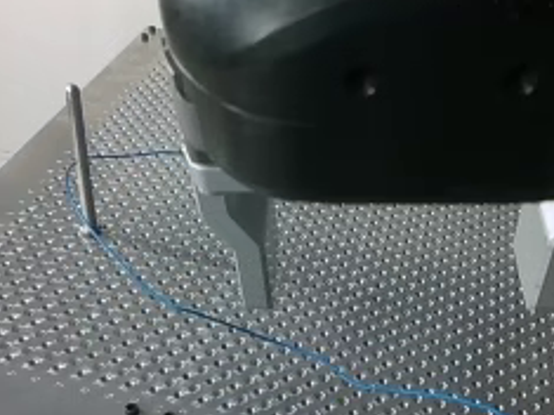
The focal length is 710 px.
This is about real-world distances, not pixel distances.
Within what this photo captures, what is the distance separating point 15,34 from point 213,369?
1.38 m

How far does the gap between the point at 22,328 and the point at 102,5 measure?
3.848 feet

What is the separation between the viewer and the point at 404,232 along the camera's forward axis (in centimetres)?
76.9

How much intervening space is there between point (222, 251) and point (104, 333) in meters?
0.15

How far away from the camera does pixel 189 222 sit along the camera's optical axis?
0.76 metres

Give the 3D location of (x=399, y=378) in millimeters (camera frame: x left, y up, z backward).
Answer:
(-105, -147, -603)

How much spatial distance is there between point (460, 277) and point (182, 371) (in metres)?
0.30

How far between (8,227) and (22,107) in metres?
1.24

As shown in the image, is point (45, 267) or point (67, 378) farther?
point (45, 267)

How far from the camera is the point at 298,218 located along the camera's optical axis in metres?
0.77

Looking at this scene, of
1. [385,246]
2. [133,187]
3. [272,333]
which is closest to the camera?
[272,333]

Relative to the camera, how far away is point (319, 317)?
0.66 m

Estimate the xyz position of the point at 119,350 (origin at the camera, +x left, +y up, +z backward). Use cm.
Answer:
(13.1, -12.0, -60.9)

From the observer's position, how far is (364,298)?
680mm

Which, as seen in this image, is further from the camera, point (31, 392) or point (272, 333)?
point (272, 333)

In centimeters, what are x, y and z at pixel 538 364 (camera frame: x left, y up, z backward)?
(-23.7, -14.2, -62.4)

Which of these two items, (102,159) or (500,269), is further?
(102,159)

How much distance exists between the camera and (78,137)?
0.67 m

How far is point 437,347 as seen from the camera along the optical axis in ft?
2.08

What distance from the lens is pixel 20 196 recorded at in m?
0.77

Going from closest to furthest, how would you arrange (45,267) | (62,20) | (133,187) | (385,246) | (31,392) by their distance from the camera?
(31,392) < (45,267) < (385,246) < (133,187) < (62,20)

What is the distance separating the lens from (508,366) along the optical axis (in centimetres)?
62.0

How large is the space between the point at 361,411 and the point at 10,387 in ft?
0.90
